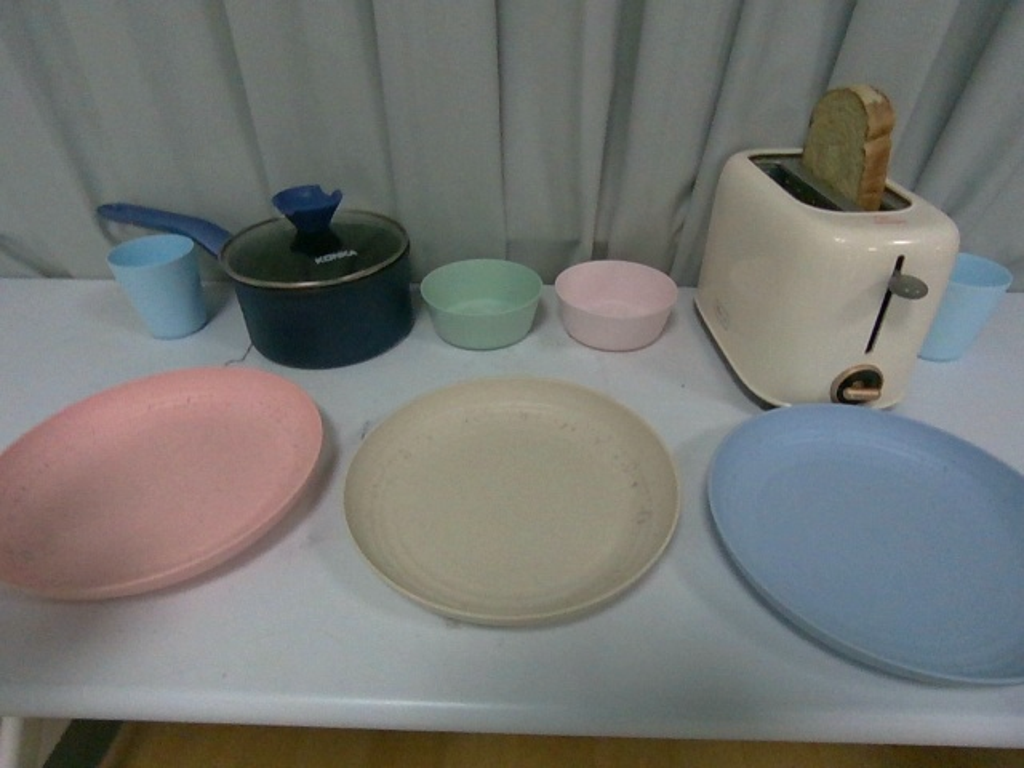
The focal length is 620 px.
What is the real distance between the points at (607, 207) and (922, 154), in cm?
29.8
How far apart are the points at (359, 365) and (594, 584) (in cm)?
30.9
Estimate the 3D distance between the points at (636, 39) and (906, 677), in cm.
51.3
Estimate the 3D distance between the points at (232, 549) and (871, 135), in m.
0.536
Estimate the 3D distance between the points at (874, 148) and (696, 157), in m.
0.163
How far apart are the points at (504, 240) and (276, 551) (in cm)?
39.8
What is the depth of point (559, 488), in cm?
45.2
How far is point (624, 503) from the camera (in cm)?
44.0
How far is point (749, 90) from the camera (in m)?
0.552
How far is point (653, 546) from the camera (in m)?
0.383
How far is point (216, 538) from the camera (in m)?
0.397
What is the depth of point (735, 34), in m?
0.535
